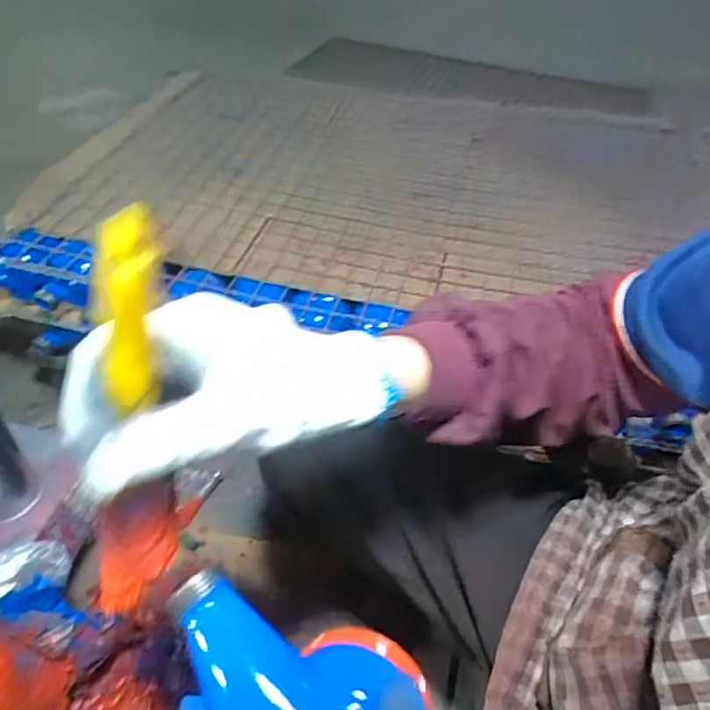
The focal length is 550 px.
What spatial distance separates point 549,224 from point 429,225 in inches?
8.01

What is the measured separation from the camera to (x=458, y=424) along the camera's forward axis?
32.4 cm

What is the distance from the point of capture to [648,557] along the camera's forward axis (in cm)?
38.2

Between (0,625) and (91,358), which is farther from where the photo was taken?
(0,625)

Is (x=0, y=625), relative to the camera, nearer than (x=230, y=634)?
No

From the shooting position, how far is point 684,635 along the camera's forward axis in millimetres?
256

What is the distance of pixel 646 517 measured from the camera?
423 millimetres

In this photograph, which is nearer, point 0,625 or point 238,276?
point 0,625

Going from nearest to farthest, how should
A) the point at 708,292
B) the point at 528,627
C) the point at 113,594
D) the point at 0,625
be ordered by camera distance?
the point at 113,594
the point at 708,292
the point at 528,627
the point at 0,625

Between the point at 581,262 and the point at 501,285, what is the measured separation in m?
0.143

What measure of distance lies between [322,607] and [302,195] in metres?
0.621

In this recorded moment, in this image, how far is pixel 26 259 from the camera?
2.476ft

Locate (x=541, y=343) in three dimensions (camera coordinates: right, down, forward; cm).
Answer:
(11.2, -0.7, 32.8)

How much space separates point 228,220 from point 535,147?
69.9 centimetres

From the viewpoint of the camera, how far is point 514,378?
0.308 metres

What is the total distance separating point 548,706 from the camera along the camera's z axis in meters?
0.367

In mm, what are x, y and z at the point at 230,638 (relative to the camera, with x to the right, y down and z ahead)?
(-58, 132, 256)

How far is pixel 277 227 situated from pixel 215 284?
150mm

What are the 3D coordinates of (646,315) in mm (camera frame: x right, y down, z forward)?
(169, -23, 317)

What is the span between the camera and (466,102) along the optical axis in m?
1.692

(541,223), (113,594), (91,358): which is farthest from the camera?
(541,223)

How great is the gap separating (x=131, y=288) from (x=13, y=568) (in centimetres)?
41.9

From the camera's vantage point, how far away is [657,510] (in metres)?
0.423
